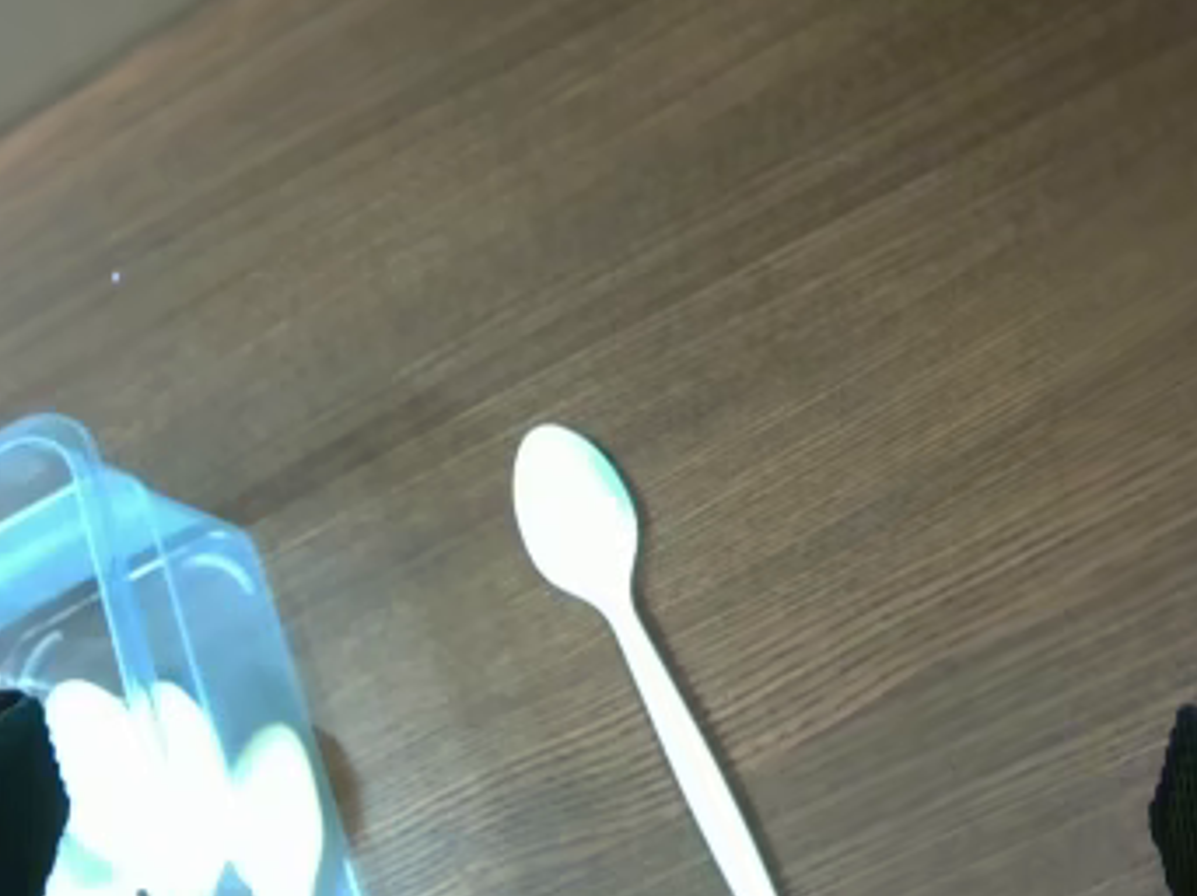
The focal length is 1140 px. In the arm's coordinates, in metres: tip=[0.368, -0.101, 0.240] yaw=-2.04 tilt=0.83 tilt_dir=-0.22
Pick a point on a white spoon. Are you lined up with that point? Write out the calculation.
White spoon: pixel (572, 502)
Going straight down, the gripper lands at: (836, 773)
Error right in the picture ~ -0.079 m
Error up in the picture ~ 0.083 m
Picture right, in the arm's axes = (cos(yaw), sin(yaw)) = (cos(-2.04), sin(-2.04)) = (-0.452, -0.892)
Picture up, in the arm's axes = (-sin(yaw), cos(yaw)) = (0.892, -0.452)
Move = error right * picture right + error up * picture up = -0.079 * (-0.452, -0.892) + 0.083 * (0.892, -0.452) = (0.110, 0.033) m
Goal = tip + move = (0.368, -0.101) + (0.110, 0.033) = (0.478, -0.068) m
Distance to move = sqrt(0.110**2 + 0.033**2) = 0.115 m
Lined up (within 0.02 m)? 0.115 >= 0.02, so no
